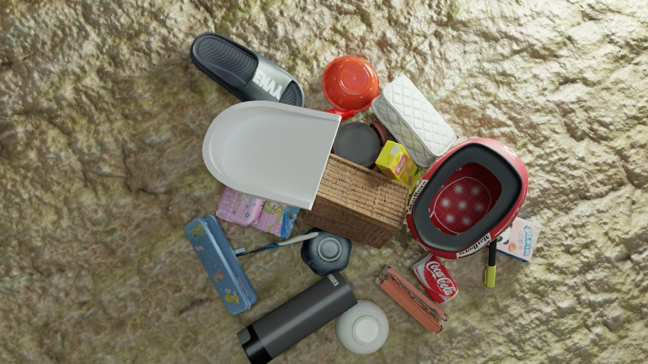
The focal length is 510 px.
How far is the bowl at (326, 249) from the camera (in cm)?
107.5
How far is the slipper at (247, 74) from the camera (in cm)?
106.3
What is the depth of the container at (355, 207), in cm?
104.6
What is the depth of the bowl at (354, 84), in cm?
112.0
